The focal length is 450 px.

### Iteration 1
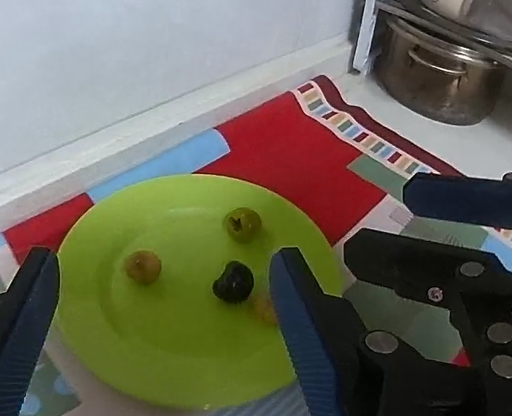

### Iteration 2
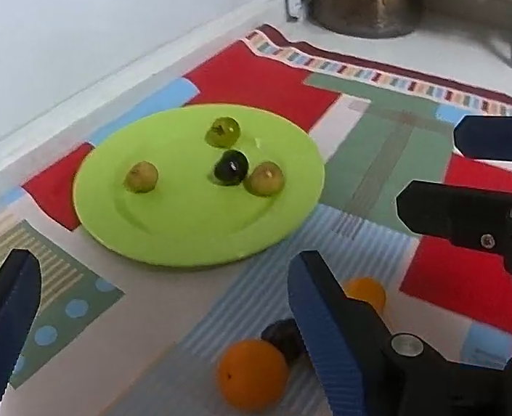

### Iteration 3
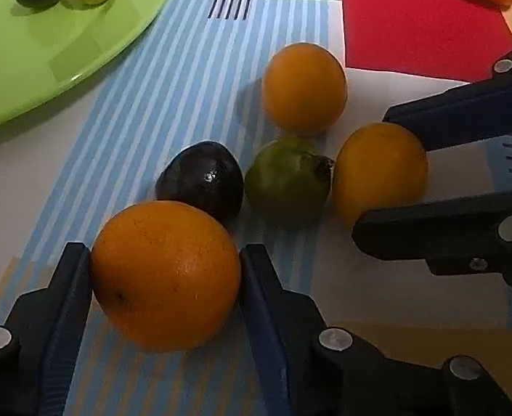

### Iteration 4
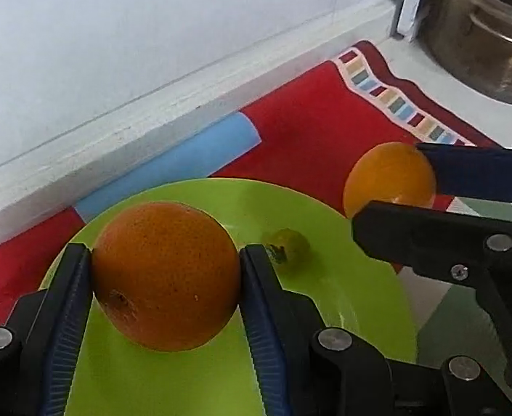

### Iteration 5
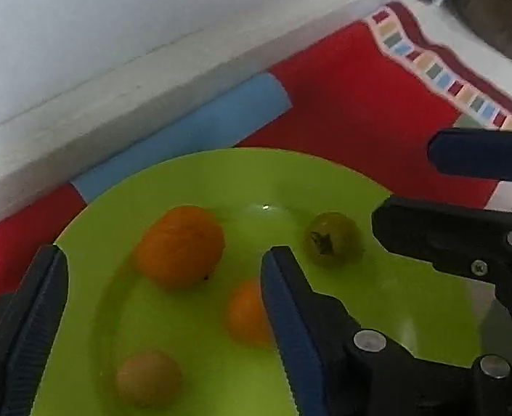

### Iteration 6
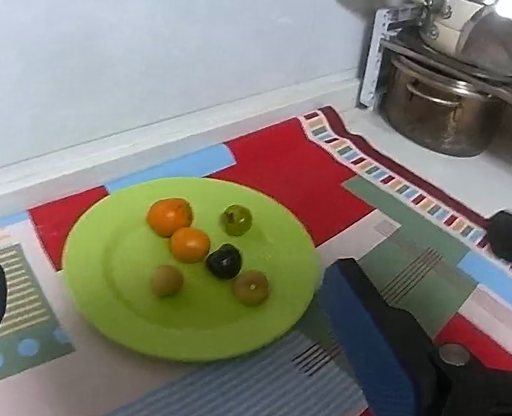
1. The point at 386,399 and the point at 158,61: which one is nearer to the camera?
The point at 386,399
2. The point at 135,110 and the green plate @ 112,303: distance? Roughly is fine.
Approx. 21 centimeters
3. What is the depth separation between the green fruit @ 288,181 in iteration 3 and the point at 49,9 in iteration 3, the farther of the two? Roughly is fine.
Approx. 9 centimeters
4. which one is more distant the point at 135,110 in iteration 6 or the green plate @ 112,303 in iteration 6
The point at 135,110 in iteration 6
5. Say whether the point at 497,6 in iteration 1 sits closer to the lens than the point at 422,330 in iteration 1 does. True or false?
False
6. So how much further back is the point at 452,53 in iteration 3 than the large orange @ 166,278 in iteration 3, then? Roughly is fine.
Approx. 9 centimeters
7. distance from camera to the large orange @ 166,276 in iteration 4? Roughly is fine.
Approx. 10 centimeters
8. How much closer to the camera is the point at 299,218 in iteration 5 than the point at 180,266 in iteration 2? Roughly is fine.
6 centimeters
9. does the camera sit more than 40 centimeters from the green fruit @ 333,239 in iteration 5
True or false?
False
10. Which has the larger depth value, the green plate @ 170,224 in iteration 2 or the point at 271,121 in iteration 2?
The point at 271,121 in iteration 2
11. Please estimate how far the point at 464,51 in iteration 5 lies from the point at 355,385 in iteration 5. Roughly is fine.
Approx. 42 centimeters
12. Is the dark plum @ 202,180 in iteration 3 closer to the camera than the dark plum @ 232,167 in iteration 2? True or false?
True
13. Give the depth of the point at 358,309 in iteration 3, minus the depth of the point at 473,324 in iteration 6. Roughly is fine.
-24 centimeters
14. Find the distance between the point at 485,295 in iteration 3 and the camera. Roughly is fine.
Approx. 13 centimeters
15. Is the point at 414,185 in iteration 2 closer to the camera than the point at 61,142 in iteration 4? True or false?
True
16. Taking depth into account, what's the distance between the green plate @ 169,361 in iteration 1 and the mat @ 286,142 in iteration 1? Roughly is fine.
Approx. 28 centimeters
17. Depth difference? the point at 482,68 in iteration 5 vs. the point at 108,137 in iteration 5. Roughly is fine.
Approx. 15 centimeters
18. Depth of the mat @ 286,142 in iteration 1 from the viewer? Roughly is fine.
Approx. 49 centimeters
